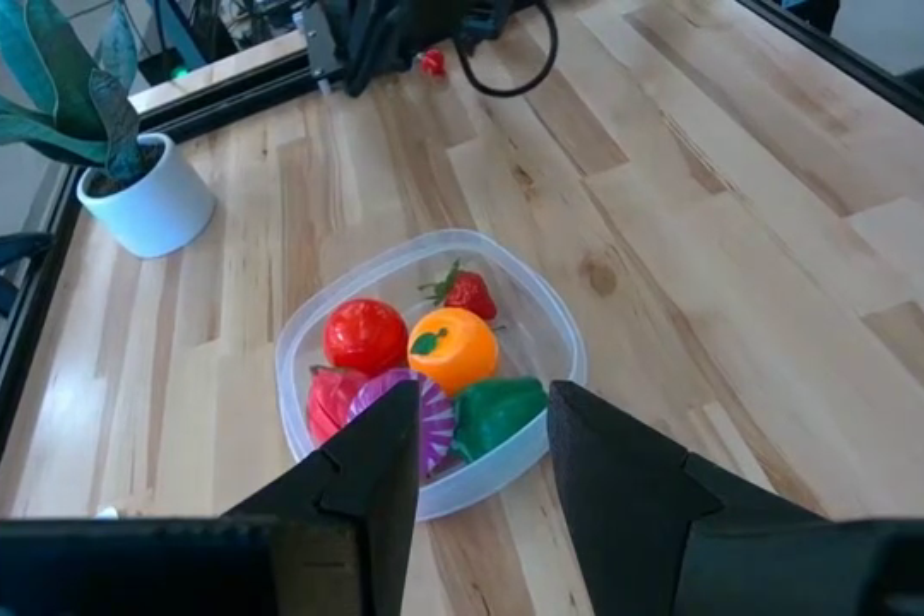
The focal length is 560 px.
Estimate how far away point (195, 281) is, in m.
0.492
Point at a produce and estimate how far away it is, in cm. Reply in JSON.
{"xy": [452, 341], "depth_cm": 29.6}
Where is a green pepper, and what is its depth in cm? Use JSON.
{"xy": [498, 404], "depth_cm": 27.8}
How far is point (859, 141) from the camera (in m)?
0.385
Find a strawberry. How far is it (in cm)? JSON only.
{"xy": [461, 291], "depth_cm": 35.2}
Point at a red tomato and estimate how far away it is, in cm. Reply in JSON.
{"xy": [365, 339], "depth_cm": 32.9}
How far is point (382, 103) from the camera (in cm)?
59.0
